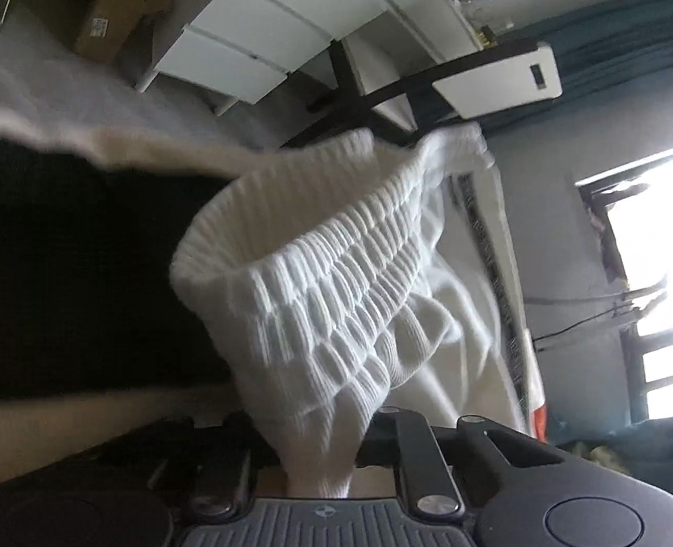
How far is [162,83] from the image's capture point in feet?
3.467

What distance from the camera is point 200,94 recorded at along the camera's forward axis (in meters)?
1.173

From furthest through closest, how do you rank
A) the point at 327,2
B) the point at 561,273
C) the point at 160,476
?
the point at 561,273 → the point at 327,2 → the point at 160,476

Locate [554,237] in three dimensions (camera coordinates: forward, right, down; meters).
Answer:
(1.453, 0.920, -0.163)

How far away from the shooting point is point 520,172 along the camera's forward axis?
1539 millimetres

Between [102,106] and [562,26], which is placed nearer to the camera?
[102,106]

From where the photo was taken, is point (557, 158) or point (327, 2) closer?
point (327, 2)

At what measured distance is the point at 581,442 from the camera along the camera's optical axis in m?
1.186

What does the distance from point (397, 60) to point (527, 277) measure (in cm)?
103.0

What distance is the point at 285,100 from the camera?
152.4cm

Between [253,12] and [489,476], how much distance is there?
100.9 centimetres

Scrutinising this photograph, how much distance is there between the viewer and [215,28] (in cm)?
80.2

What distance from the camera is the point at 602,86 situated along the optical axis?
49.31 inches

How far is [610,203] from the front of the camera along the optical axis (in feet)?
4.630

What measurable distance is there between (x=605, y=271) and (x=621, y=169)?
0.457 meters

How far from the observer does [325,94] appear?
5.587 feet

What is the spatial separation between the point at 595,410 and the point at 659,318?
521 millimetres

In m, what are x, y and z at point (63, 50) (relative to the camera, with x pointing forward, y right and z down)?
(0.785, -0.790, -0.677)

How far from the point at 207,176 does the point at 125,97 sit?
1.093m

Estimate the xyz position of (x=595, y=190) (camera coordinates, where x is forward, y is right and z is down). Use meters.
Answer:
(1.439, 1.164, -0.395)

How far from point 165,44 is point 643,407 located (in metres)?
2.172

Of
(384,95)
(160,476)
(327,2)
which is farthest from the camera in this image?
(384,95)

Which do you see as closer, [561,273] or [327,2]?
[327,2]
